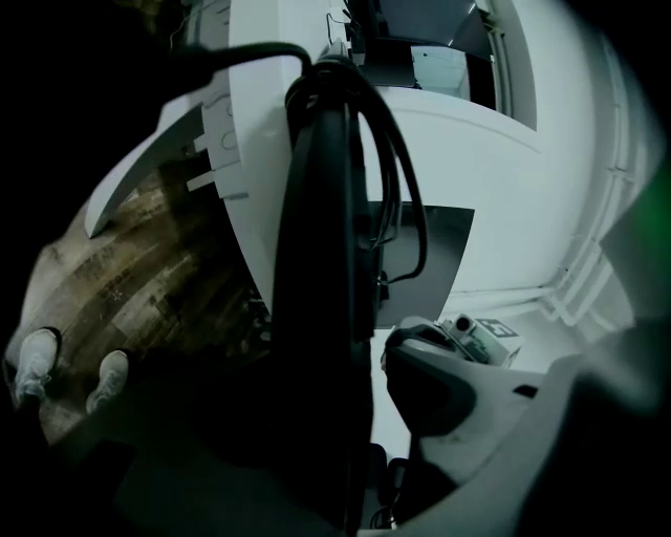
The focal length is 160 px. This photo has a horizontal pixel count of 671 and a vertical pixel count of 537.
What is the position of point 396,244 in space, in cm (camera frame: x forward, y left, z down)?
(56.9, -22.9, -9.1)

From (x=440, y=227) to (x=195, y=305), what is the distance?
3.677 feet

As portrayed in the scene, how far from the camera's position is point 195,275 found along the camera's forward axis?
24.48 inches

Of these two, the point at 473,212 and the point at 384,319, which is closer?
the point at 473,212

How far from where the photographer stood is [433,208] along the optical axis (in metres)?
0.476

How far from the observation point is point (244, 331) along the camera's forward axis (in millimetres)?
933

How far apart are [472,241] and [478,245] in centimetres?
6.2

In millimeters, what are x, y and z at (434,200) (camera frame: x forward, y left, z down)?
(471, -341, -236)

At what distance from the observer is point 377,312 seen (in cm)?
77.6

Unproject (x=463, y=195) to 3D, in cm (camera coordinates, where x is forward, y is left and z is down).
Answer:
(44.1, -45.5, -26.1)

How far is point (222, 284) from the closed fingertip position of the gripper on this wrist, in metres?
0.957

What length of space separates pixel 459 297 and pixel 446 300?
37.2 cm

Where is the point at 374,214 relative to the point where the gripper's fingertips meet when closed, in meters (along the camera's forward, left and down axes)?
(0.464, -0.140, -0.261)

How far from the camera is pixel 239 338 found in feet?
2.871

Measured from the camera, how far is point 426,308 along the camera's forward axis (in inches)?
28.66

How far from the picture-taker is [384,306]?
75.2cm

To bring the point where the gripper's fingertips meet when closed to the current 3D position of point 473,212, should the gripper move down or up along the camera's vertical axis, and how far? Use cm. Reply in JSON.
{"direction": "up", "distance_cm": 26.3}

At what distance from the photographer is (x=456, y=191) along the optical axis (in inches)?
17.33

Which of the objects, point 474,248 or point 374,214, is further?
point 474,248

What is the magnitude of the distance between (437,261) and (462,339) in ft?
1.672

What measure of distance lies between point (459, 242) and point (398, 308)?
41.6 cm

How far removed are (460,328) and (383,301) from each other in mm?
575

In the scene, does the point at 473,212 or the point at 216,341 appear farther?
the point at 216,341

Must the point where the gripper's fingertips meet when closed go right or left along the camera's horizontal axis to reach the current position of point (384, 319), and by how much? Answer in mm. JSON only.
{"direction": "right", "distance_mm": 250}

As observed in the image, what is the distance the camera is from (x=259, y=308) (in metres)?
1.056
